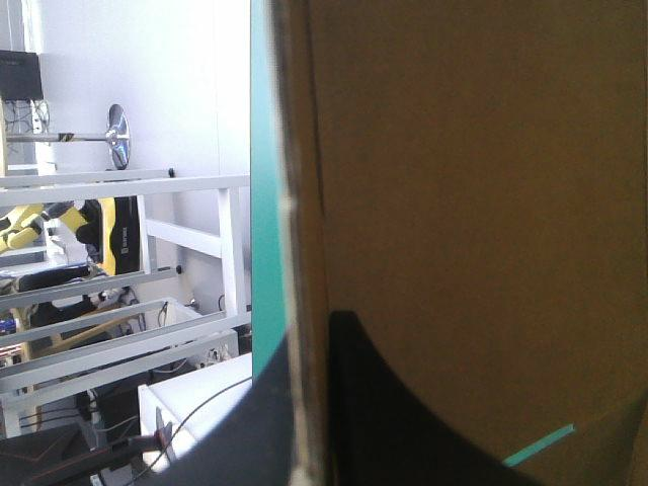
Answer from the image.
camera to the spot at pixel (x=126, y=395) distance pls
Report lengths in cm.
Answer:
236.5 centimeters
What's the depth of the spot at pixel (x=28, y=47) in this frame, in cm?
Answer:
370.0 centimeters
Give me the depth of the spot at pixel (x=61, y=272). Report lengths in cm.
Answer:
283.1 centimeters
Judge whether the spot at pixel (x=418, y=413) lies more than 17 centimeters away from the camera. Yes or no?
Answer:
No
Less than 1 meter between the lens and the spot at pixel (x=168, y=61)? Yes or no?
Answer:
No
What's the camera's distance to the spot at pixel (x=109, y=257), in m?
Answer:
2.591 meters
